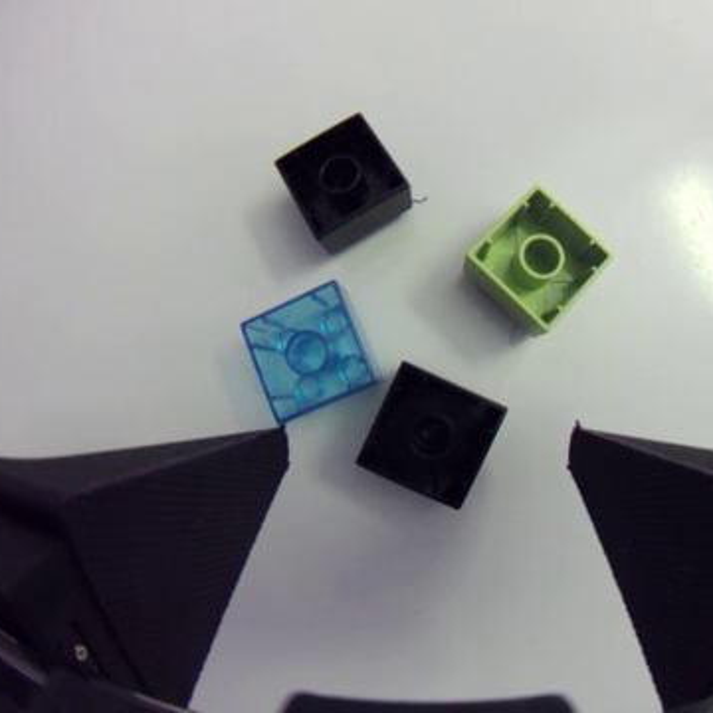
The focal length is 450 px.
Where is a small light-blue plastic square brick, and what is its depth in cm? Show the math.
Pixel: (315, 369)
Opposite edges: (286, 304), (328, 402)
Apparent size = √((328 − 286)² + (402 − 304)²) = 107 px
True size ≈ 3.0 cm
Distance = focal length × true size / apparent size = 450 × 3.0 / 107 = 12.6 cm
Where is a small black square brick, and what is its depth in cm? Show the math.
Pixel: (434, 428)
Opposite edges: (378, 412), (482, 459)
Apparent size = √((482 − 378)² + (459 − 412)²) = 114 px
True size ≈ 3.1 cm
Distance = focal length × true size / apparent size = 450 × 3.1 / 114 = 12.2 cm
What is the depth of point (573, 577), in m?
0.132
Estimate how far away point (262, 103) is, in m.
0.155
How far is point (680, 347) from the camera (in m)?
0.140
